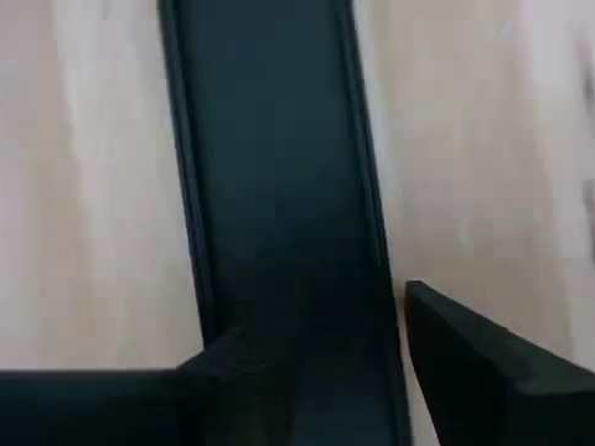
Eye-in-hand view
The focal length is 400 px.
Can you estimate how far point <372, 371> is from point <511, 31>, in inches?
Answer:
3.7 in
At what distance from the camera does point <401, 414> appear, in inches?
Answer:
4.1 in
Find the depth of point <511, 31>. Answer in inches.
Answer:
3.9 in
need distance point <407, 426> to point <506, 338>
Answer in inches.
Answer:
2.0 in
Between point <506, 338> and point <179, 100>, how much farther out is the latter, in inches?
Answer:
1.5 in
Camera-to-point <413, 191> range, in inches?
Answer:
3.9 in
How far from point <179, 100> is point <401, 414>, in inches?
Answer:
4.0 in
